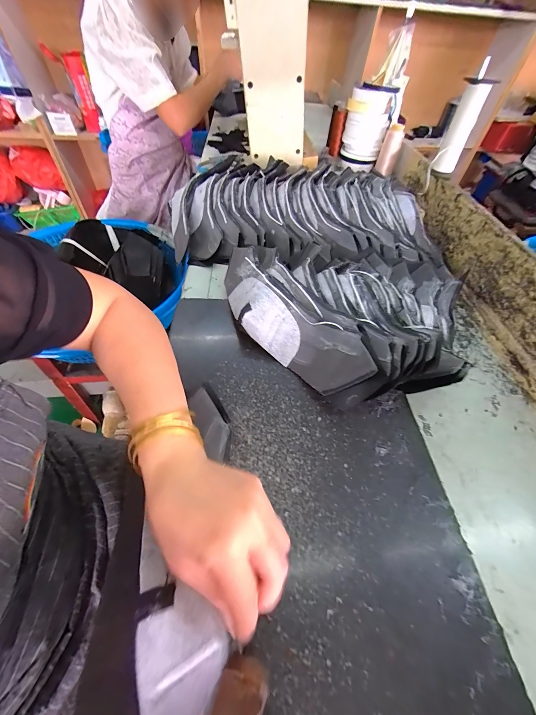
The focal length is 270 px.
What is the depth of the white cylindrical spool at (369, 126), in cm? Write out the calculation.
Opposite edges: (377, 84), (363, 169)
Actual span ≈ 22.9 cm
Span in pixels = sqrt((377 - 363)^2 + (169 - 84)^2) = 86 px
Depth = focal length * actual span / span in pixels = 270 * 22.9 / 86 = 71.9 cm
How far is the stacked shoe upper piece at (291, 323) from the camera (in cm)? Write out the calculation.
Opposite edges: (232, 252), (372, 377)
Actual span ≈ 25.2 cm
Span in pixels = sqrt((372 - 232)^2 + (377 - 252)^2) = 188 px
Depth = focal length * actual span / span in pixels = 270 * 25.2 / 188 = 36.2 cm
